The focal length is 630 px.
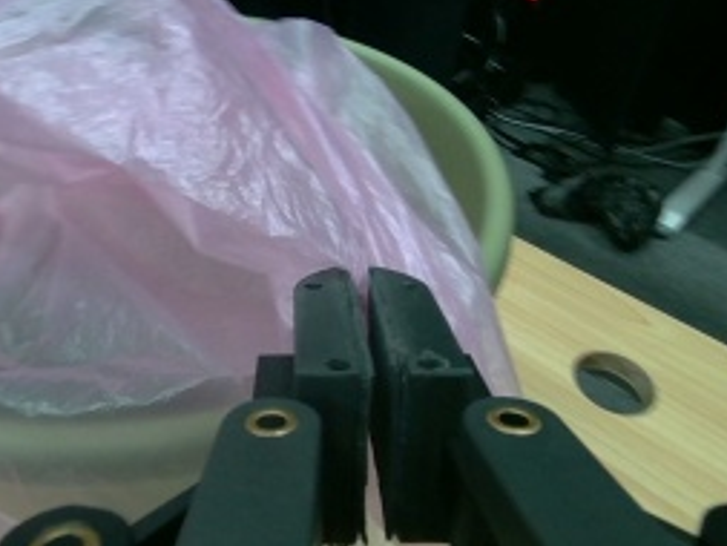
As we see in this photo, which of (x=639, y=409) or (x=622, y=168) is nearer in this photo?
(x=639, y=409)

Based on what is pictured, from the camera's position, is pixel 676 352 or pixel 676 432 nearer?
pixel 676 432

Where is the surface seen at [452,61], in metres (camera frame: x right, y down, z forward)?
(0.225, -0.545, 1.639)

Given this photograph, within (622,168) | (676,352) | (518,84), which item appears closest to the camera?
(676,352)

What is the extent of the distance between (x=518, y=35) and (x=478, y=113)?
0.28m

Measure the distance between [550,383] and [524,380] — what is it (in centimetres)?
1.6

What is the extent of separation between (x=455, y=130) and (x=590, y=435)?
225 millimetres

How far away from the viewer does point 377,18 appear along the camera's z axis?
153.4cm

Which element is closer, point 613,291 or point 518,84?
point 613,291

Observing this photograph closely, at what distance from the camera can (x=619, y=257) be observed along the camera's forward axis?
154.5 cm

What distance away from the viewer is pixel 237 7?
1.47 metres

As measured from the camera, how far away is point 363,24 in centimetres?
153.9

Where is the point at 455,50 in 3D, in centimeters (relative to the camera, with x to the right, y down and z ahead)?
(22.9, -56.7, 161.6)

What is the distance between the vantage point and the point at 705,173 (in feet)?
5.85

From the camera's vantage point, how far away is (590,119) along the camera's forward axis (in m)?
1.78

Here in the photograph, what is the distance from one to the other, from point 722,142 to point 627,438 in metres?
1.69

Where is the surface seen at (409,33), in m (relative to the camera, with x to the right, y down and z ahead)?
(0.109, -0.594, 1.562)

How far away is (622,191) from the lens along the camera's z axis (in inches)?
62.07

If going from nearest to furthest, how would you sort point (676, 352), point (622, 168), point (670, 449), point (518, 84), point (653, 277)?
point (670, 449)
point (676, 352)
point (653, 277)
point (622, 168)
point (518, 84)

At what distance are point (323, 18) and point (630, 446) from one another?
1.38 meters

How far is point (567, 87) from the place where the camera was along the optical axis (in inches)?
73.83

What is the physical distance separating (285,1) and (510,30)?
0.76 metres

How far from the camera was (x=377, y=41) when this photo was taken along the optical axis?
1.57 metres
